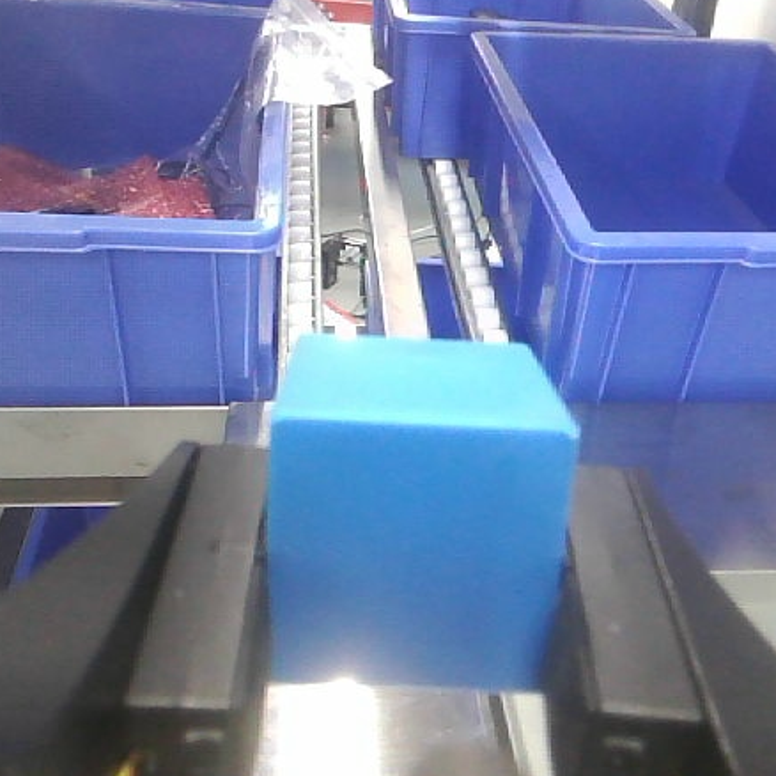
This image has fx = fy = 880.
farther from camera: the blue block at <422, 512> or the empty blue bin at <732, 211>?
The empty blue bin
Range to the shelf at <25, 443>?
Approximately 62.7 cm
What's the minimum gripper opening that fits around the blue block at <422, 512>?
Approximately 3.3 cm
